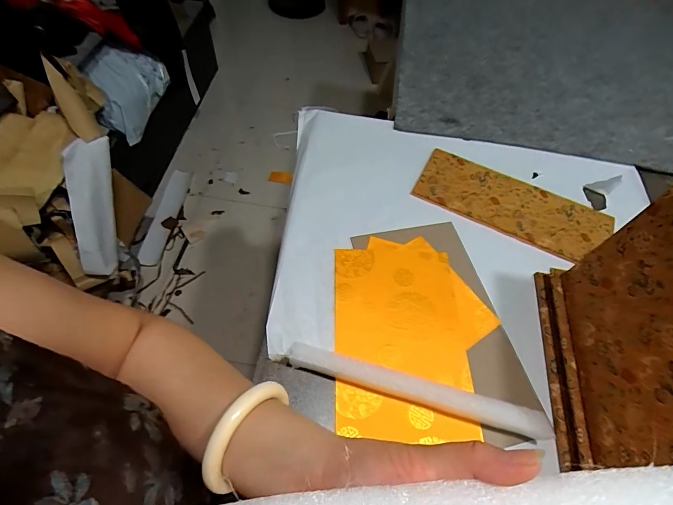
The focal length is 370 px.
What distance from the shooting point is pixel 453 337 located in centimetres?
43.4

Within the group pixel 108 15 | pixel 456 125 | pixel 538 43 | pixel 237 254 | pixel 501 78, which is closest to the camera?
pixel 456 125

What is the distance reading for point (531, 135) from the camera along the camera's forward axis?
2.013 ft

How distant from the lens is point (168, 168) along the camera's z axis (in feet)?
4.69

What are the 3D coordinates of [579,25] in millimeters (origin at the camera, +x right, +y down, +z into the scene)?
(529, -493, 801)

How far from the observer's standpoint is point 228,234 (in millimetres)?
1313

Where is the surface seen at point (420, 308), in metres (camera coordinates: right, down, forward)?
(0.103, 0.069, 0.452)

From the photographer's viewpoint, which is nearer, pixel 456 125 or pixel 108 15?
pixel 456 125

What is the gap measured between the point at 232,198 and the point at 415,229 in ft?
3.44

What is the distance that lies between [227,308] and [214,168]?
2.028 feet

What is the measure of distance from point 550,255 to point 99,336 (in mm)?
516

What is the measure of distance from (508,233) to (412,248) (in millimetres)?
139

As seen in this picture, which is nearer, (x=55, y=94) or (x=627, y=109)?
(x=627, y=109)

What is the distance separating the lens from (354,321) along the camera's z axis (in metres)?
0.43

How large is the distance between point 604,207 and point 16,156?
1.16 m

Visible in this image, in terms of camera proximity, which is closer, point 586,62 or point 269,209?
point 586,62

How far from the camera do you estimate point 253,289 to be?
1.20 meters

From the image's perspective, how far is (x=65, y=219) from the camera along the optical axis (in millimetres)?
843

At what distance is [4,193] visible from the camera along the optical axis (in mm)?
767

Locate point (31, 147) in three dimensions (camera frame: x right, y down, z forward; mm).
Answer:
(-678, -234, 819)

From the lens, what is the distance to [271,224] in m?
1.39

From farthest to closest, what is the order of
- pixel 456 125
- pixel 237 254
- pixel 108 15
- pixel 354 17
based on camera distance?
pixel 354 17, pixel 237 254, pixel 108 15, pixel 456 125

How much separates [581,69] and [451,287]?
574 millimetres
